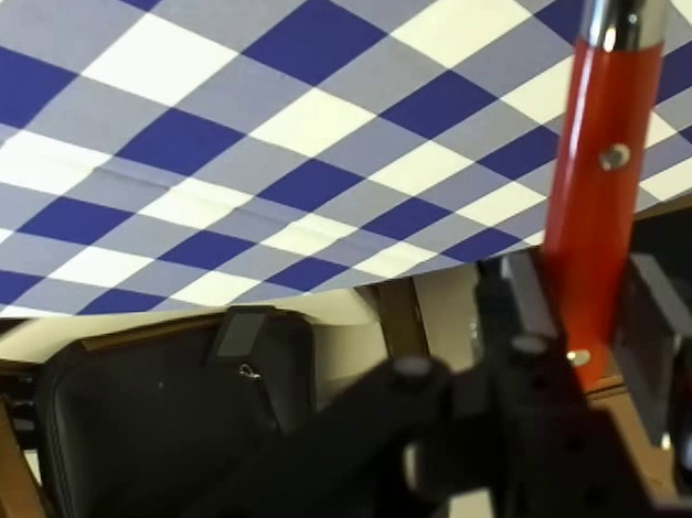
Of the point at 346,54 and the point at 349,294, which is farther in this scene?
the point at 349,294

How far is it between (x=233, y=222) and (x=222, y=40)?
158 mm

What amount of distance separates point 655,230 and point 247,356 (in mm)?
589

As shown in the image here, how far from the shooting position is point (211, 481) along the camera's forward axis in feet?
3.707

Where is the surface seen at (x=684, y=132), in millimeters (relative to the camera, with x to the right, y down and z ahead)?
(192, -72, 440)

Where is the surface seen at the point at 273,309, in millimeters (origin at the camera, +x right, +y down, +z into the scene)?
(-103, 71, 1183)

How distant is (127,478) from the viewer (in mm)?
1072

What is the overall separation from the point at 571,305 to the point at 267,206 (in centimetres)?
30.4

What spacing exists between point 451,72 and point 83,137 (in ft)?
0.530

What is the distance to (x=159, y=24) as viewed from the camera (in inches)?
11.81

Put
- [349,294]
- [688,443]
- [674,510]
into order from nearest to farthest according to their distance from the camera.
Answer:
[674,510]
[688,443]
[349,294]

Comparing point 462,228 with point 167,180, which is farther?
point 462,228

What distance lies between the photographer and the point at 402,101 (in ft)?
1.211

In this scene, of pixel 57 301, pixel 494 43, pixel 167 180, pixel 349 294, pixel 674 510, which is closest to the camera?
pixel 674 510

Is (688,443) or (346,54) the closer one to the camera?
(688,443)

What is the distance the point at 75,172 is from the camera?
15.09 inches

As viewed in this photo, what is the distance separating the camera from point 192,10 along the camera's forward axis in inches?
11.61

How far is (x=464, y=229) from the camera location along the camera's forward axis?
1.706 ft

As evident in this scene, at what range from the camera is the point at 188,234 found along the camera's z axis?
0.459 metres

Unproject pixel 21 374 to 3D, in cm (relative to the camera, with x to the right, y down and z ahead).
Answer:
(-39.6, 14.0, 105.1)

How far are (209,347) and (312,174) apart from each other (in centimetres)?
76.5

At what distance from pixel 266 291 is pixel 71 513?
610 mm

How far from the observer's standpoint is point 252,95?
0.347 m
